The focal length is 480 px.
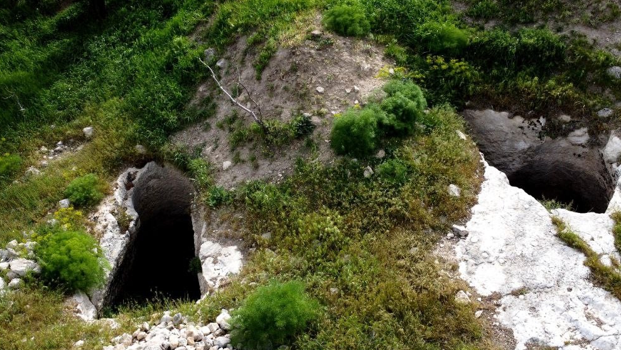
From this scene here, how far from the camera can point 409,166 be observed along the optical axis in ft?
26.4

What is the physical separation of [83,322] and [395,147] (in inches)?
217

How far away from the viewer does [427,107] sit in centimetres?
923

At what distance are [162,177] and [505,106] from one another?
6965 mm

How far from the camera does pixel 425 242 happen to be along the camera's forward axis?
23.8ft

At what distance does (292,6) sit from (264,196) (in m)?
5.13

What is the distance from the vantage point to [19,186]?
880 centimetres

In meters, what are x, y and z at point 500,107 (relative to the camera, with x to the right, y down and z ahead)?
(3.80, -1.34, 9.54)

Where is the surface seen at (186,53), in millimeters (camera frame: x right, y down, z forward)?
(-2824, -2771, 10960)

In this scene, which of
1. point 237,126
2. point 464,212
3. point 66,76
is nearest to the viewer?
point 464,212

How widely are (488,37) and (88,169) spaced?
8.37 meters

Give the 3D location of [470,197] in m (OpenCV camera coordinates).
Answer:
(2.63, 0.37, 7.84)

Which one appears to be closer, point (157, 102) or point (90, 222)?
point (90, 222)

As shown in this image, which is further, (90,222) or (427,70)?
(427,70)

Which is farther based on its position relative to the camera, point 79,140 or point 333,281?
point 79,140

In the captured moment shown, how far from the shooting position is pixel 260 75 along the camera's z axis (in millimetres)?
9900

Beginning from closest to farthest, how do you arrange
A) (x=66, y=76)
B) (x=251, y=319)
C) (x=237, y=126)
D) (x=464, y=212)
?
(x=251, y=319), (x=464, y=212), (x=237, y=126), (x=66, y=76)

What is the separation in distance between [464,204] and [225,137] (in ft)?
15.4

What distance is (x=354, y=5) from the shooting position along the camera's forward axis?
10.7 metres

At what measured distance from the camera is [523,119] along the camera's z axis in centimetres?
945

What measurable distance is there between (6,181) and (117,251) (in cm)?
287

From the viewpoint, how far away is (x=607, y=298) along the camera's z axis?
6356mm

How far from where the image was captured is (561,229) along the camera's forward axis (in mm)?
7202
